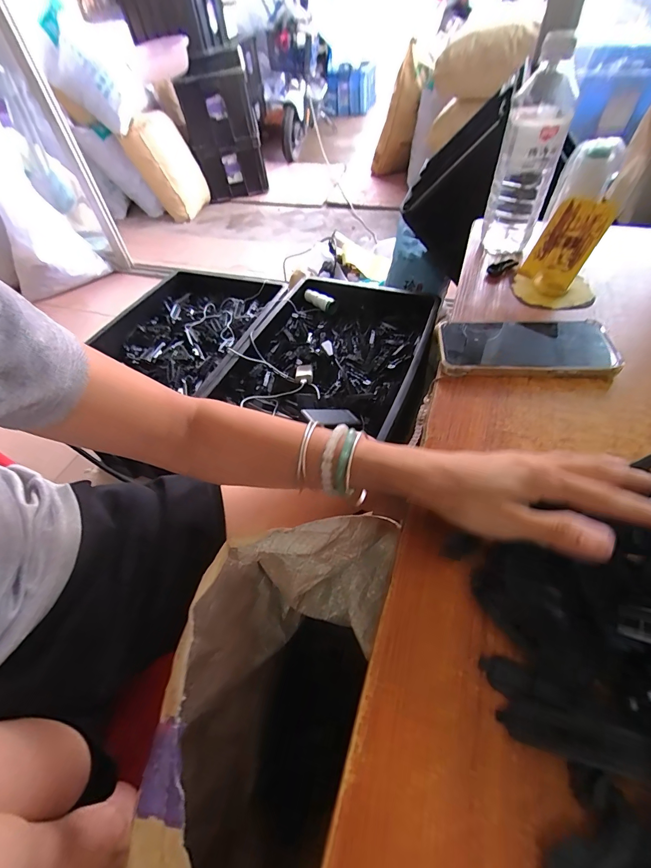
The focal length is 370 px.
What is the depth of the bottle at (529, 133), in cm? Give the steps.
Endpoints: (560, 31), (503, 259)
Real size: about 30.1 cm
Size in the image = sqrt((560 - 503)^2 + (259 - 31)^2) = 235 px
Distance = focal length * real size / size in the image = 370 * 30.1 / 235 = 47.4 cm
